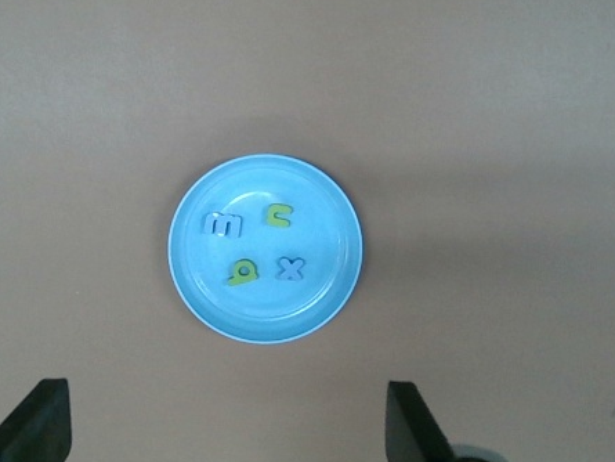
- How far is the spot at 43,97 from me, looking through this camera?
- Around 52.6 centimetres.
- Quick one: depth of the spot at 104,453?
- I'd say 60.4 centimetres.
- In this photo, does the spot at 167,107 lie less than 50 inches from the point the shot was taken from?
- yes
